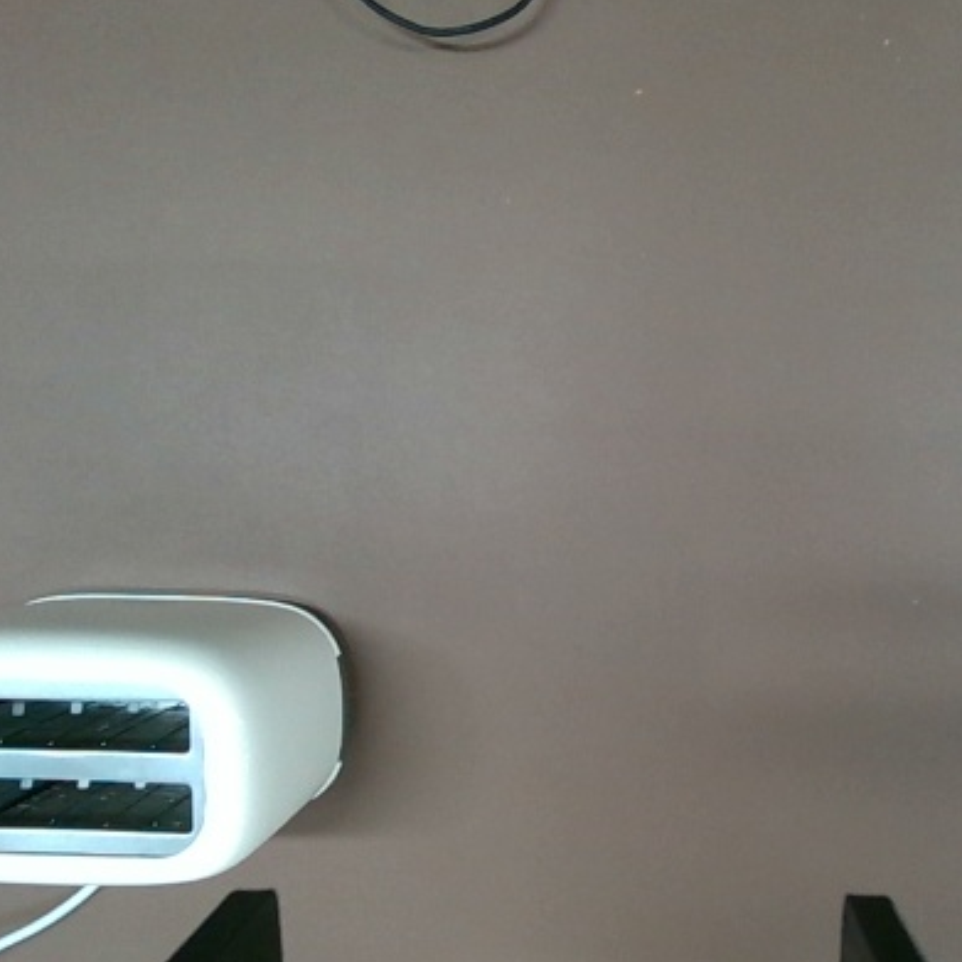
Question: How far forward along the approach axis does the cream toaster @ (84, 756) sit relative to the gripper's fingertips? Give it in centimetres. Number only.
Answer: 32.9

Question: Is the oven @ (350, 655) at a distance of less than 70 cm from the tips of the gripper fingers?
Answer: can't see any oven

